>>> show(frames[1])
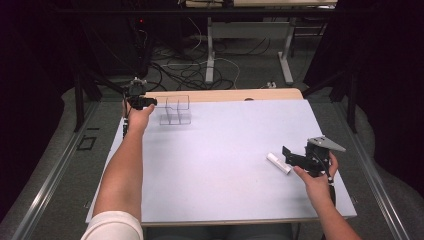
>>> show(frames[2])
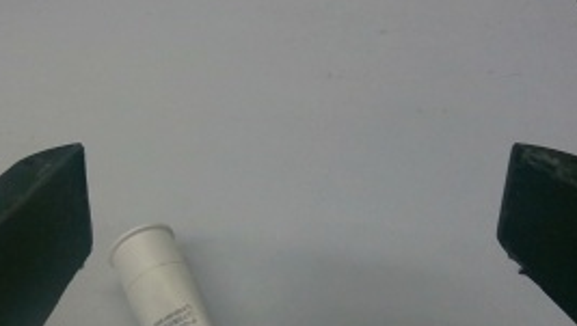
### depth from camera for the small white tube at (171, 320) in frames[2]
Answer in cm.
Roughly 15.4 centimeters.

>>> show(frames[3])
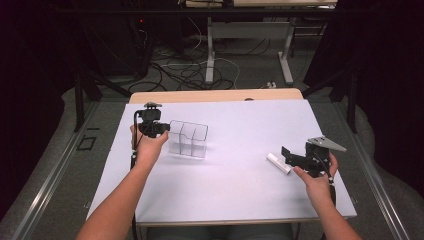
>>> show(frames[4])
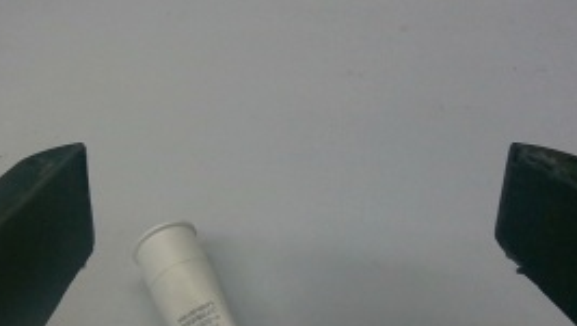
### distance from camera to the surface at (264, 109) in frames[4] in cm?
The depth is 24.9 centimeters.

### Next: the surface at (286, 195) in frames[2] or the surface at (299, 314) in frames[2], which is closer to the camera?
That's the surface at (299, 314) in frames[2].

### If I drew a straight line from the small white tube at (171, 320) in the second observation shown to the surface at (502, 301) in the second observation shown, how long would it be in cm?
I get 11.9 centimeters.

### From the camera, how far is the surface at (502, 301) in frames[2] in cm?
The depth is 18.1 centimeters.

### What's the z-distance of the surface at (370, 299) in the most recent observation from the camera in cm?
That's 18.2 centimeters.

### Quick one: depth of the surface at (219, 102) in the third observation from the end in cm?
I'd say 25.1 centimeters.

